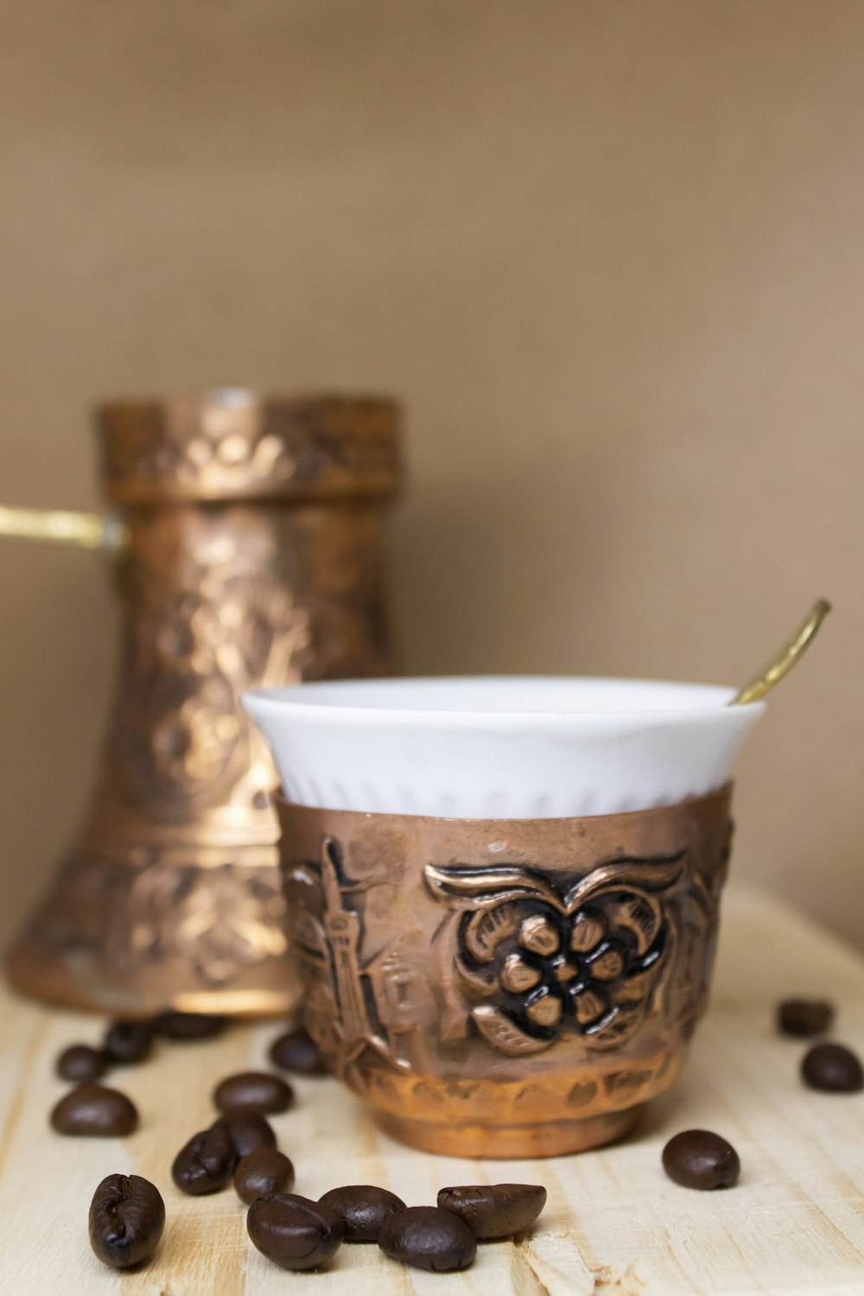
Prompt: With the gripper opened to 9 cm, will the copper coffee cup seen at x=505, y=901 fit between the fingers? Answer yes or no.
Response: Yes.

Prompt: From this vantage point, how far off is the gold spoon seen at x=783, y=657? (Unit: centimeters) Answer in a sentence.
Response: The gold spoon seen at x=783, y=657 is at a depth of 27.1 cm.

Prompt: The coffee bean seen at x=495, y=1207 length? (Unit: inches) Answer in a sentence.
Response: At its longest, the coffee bean seen at x=495, y=1207 measures roughly 0.5 in.

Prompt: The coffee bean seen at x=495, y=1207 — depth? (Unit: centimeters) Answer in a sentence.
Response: The coffee bean seen at x=495, y=1207 lies at roughly 23.6 cm from the camera.

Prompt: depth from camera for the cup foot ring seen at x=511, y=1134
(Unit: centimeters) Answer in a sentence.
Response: In this image, the depth of the cup foot ring seen at x=511, y=1134 is roughly 25.8 cm.

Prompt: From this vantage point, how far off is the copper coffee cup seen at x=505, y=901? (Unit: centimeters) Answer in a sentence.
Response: The copper coffee cup seen at x=505, y=901 is at a depth of 24.6 cm.

